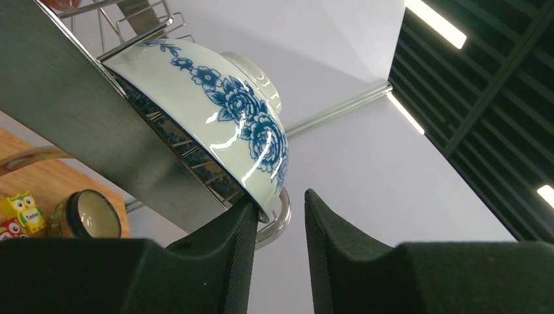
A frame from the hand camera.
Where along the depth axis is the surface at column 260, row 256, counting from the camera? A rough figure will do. Approximately 30 inches.
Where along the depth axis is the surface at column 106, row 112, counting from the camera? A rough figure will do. Approximately 4 inches.
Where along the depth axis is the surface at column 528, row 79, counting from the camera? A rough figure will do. Approximately 63 inches.
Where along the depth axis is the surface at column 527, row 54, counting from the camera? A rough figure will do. Approximately 61 inches.
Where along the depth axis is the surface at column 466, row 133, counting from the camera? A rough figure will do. Approximately 87 inches.
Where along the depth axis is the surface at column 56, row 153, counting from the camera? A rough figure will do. Approximately 15 inches.
